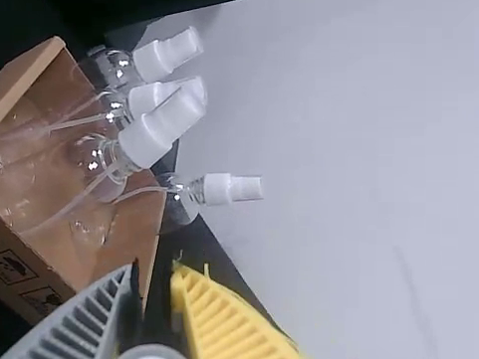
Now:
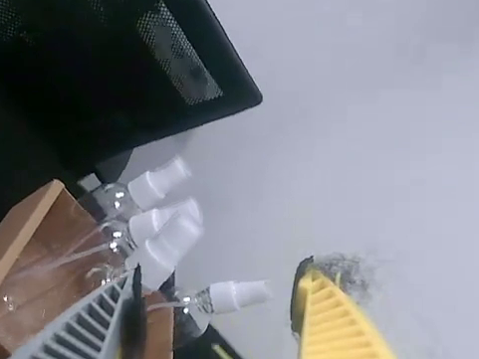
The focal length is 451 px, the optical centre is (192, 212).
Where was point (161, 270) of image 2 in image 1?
[156, 148]
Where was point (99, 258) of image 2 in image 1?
[93, 127]
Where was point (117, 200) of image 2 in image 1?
[119, 68]
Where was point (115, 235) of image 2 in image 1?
[113, 105]
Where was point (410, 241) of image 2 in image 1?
[416, 163]
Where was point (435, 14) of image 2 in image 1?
out of view
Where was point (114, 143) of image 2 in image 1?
[125, 10]
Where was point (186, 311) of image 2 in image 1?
[177, 198]
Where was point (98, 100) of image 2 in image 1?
out of view
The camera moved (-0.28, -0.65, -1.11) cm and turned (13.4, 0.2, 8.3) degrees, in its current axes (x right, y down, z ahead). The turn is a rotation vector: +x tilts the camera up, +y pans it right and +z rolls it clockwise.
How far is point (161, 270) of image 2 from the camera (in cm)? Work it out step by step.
Match in image 1: (156, 148)
Lens distortion: small
Corrected for the turn = (156, 148) rotated by (-13.4, -0.2, -8.3) degrees = (153, 260)
Parallax in y = 260 - 270 = -10 px
Pixels from centre = 260 - 212 = 48 px
Depth = (focal length × move down - pixels from centre × move ahead) / parallax = (451 × (-0.65) - 48 × (-1.11)) / (-10) = (-293.15 - (-53.28)) / (-10) = -239.87 / (-10) = 24.0 cm
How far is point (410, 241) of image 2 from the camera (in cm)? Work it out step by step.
Match in image 1: (416, 163)
Lens distortion: small
Corrected for the turn = (416, 163) rotated by (-13.4, -0.2, -8.3) degrees = (411, 237)
Parallax in y = 237 - 241 = -4 px, too small to triangulate
Depth ≈ 93.9 cm
